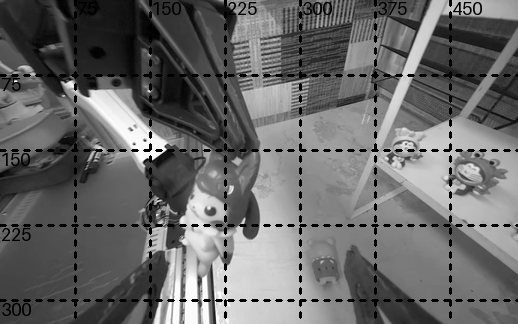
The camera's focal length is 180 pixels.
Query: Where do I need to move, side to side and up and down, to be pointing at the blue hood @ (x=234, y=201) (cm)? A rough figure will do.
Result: You'd go 1 cm left and 3 cm up.
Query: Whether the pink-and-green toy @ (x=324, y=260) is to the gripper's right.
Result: Yes
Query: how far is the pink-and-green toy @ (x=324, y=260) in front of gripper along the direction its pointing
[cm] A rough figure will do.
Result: Estimated 13 cm.
